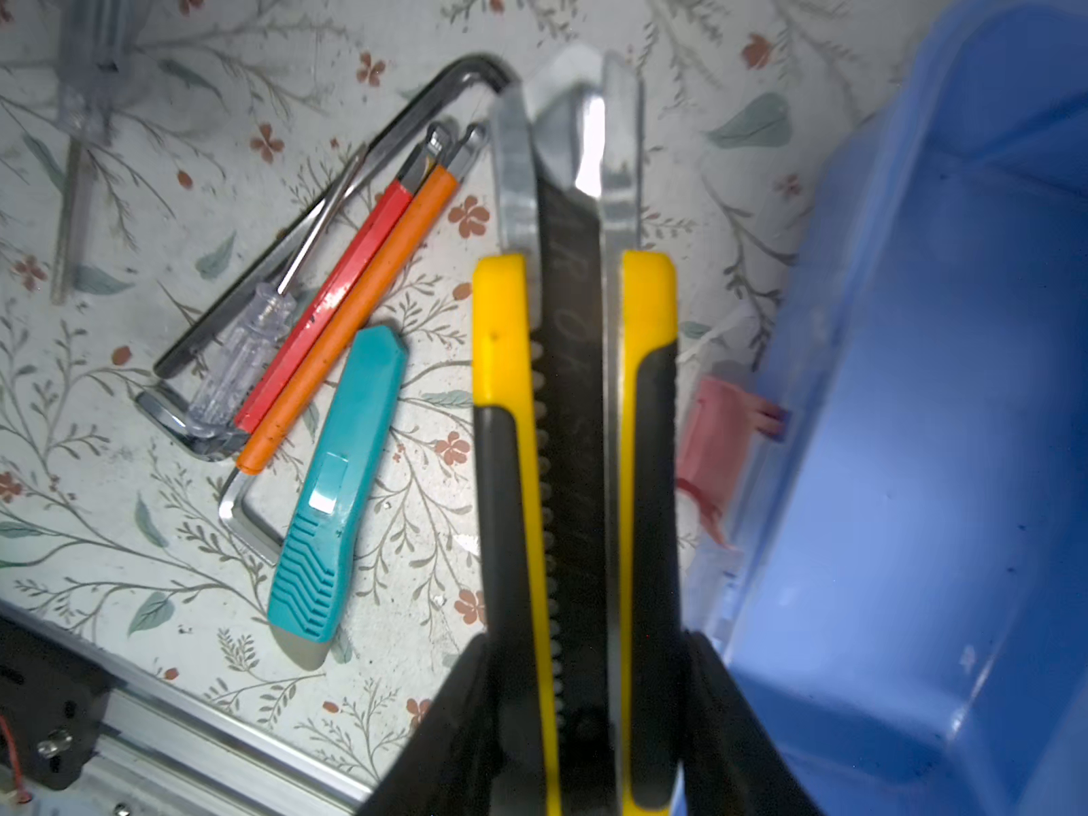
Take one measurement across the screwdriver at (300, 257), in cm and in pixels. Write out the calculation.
True size ≈ 14.1 cm
Opposite edges: (199, 435), (363, 148)
Size in pixels = sqrt((363 - 199)^2 + (435 - 148)^2) = 331 px
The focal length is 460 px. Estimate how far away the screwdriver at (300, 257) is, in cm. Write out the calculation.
Depth = focal length * true size / size in pixels = 460 * 14.1 / 331 = 19.6 cm
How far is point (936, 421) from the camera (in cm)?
19.1
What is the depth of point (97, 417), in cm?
22.3
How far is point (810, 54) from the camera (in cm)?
17.7
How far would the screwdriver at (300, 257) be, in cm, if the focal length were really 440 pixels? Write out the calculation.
Depth = focal length * true size / size in pixels = 440 * 14.1 / 331 = 18.7 cm
